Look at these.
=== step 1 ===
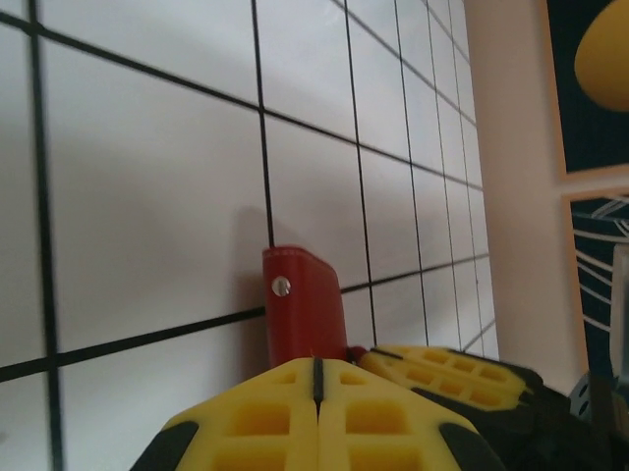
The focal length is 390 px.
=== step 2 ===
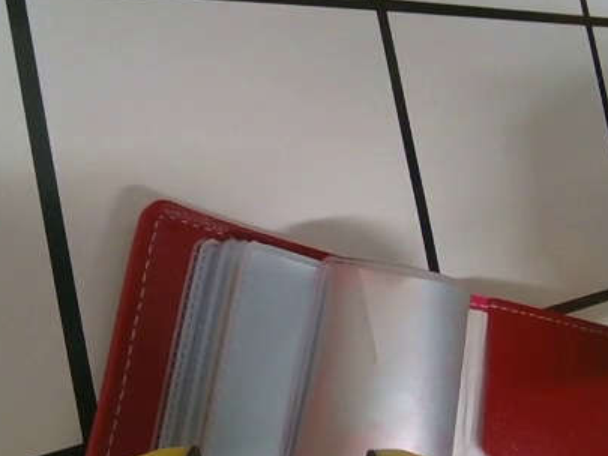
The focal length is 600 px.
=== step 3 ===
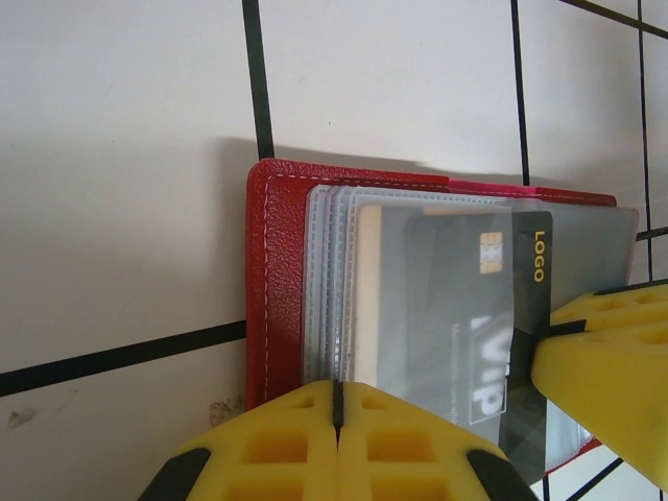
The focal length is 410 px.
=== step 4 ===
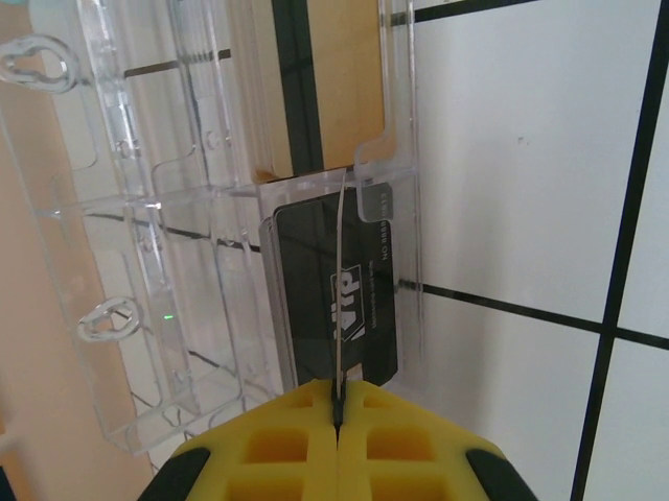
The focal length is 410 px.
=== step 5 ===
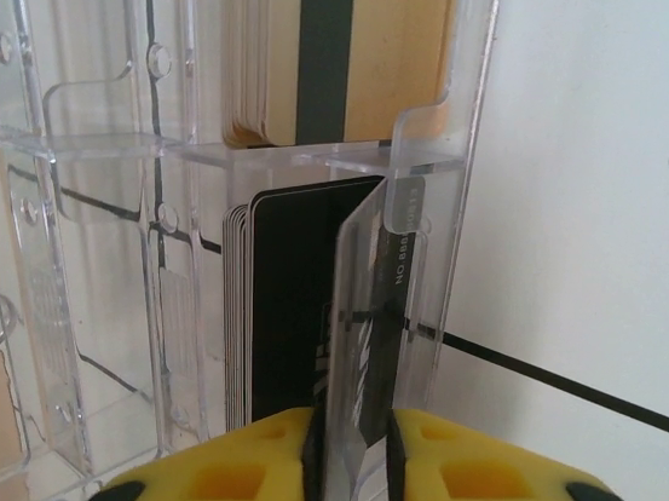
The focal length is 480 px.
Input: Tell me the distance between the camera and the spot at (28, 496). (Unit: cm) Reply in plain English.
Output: It's about 41.5 cm away.
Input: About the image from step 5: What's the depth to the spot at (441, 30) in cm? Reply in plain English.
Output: Somewhere near 9.7 cm.
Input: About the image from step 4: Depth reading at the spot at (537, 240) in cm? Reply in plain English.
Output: Estimated at 13.6 cm.
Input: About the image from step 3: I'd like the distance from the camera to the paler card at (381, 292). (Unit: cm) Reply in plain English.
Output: 9.3 cm or so.
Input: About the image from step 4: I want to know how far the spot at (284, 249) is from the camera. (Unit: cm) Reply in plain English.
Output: That's 13.4 cm.
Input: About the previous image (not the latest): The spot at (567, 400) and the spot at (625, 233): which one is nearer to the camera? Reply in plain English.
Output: It's the spot at (625, 233).
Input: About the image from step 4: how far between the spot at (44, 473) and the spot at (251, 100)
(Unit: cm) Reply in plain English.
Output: About 48.8 cm, straight-line.
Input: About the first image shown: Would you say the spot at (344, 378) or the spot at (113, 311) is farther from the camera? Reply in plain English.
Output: That would be the spot at (113, 311).
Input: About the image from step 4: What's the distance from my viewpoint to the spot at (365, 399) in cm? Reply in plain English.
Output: Estimated at 8.1 cm.
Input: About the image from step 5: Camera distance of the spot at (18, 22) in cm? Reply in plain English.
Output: I'd say 22.8 cm.
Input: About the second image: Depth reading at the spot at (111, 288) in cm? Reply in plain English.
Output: It's roughly 12.4 cm from the lens.
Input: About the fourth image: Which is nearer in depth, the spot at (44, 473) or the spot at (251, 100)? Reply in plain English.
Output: It's the spot at (251, 100).
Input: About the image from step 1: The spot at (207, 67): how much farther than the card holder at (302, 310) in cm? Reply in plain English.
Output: 2.3 cm farther.
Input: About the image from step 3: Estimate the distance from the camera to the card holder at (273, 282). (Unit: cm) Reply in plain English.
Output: About 8.6 cm.
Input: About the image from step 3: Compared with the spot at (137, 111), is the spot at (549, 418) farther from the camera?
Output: yes
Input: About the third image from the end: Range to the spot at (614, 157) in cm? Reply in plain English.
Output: Depth: 18.2 cm.
